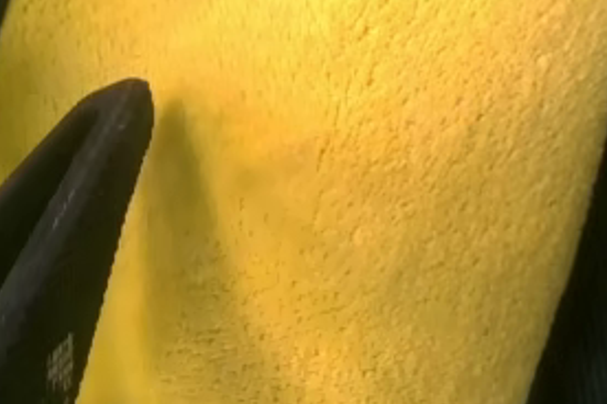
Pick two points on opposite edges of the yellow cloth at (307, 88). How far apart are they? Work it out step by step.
Real span: about 11.1 cm
Endpoints: (11, 2), (594, 172)
Span in pixels = sqrt((594 - 11)^2 + (172 - 2)^2) = 607 px
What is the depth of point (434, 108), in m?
0.11
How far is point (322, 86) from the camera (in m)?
0.11
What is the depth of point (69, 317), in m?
0.09
